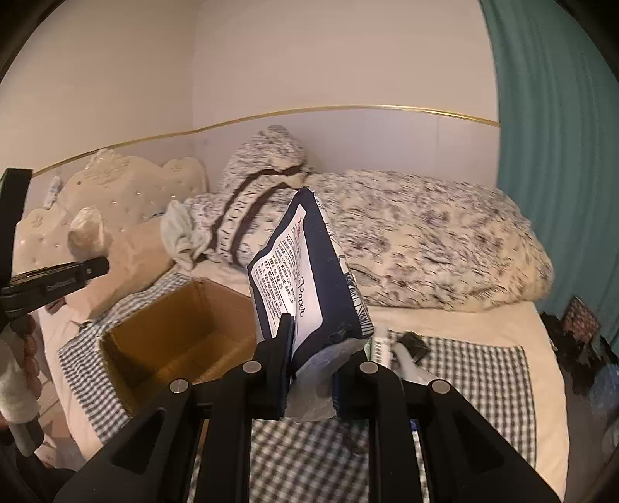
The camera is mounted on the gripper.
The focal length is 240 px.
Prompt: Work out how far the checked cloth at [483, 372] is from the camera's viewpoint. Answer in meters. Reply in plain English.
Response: The checked cloth at [483, 372] is at a depth of 0.347 m.

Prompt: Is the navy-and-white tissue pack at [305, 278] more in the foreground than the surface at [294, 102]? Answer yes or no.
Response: Yes.

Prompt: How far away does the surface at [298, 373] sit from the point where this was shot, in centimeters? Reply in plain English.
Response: In camera coordinates, the surface at [298, 373] has a depth of 8.0 cm.

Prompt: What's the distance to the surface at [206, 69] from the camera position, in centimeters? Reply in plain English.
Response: The distance between the lens and the surface at [206, 69] is 128.4 cm.

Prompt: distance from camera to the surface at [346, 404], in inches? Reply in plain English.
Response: The depth of the surface at [346, 404] is 2.5 in.

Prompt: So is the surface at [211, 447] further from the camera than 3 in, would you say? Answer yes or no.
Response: No.

